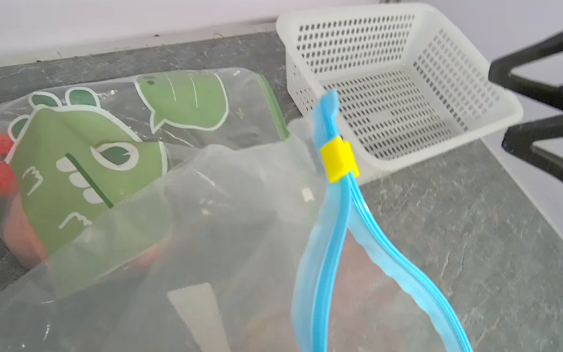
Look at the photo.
Input: I want to know how far the point at (509,268) is from the camera. (Unit: cm) Use a full sentence.
Output: The estimated depth of the point at (509,268) from the camera is 53.7 cm.
Input: The point at (184,17) or the point at (110,149): which one is farther away from the camera? Use a full sentence.
Output: Between the point at (184,17) and the point at (110,149), the greater distance from the camera belongs to the point at (184,17).
Input: I want to know how far the point at (357,52) is from the camera. (Unit: cm) Use a full sentence.
Output: The point at (357,52) lies at roughly 65.2 cm from the camera.
Input: the camera and the point at (17,228) less than 23 cm apart?
Output: No.
Input: Tell me how far into the scene the point at (379,62) sits, measured from the camera. (Unit: cm) Use a full sentence.
Output: The point at (379,62) has a depth from the camera of 69.5 cm.
